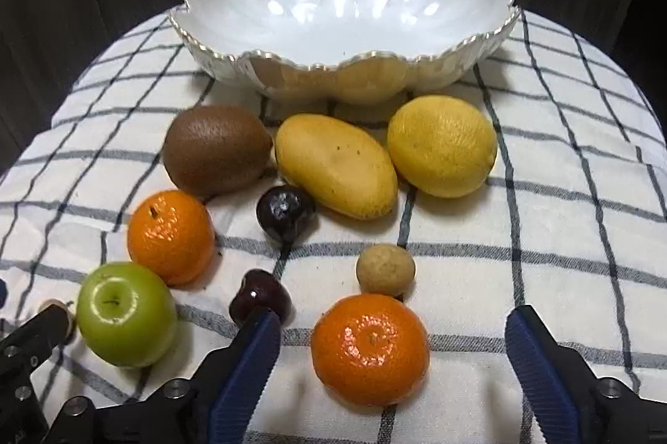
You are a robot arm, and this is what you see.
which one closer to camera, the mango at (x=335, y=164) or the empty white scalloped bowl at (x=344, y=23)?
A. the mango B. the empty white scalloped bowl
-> A
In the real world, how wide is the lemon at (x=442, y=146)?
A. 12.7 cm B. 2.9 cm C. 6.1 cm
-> C
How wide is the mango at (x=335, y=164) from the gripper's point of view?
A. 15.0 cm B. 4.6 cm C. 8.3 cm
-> B
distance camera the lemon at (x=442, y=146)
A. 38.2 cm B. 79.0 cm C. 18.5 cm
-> C
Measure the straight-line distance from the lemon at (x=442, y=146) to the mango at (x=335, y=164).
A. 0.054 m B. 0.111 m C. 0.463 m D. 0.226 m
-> A
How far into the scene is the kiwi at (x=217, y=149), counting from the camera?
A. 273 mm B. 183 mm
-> B
